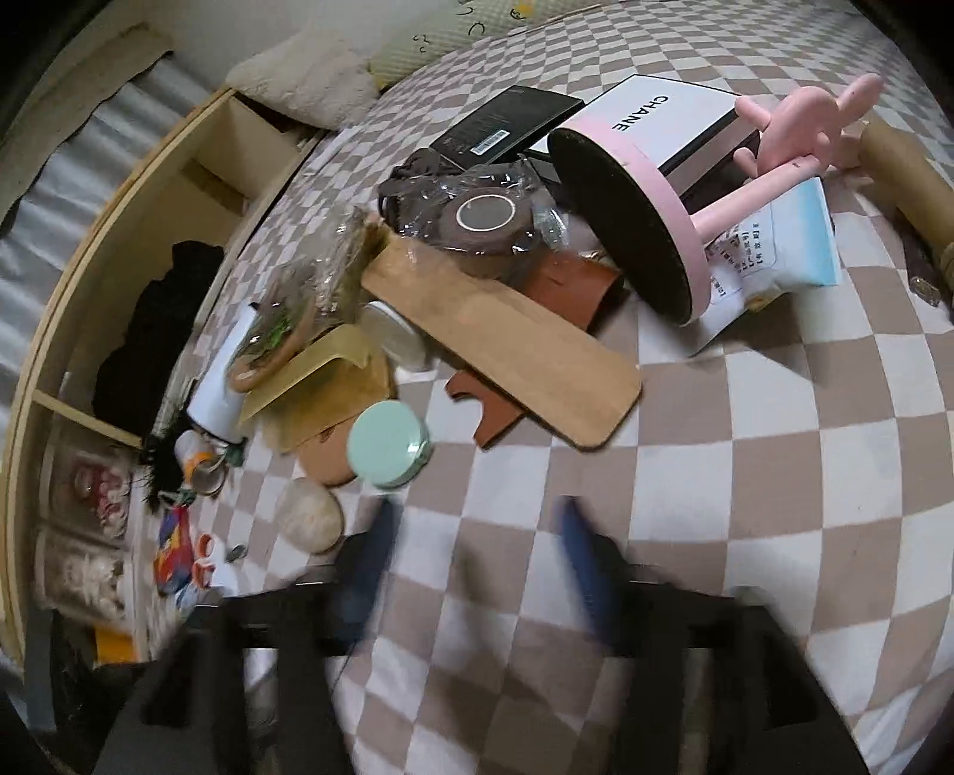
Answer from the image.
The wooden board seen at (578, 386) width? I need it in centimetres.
4.2 centimetres
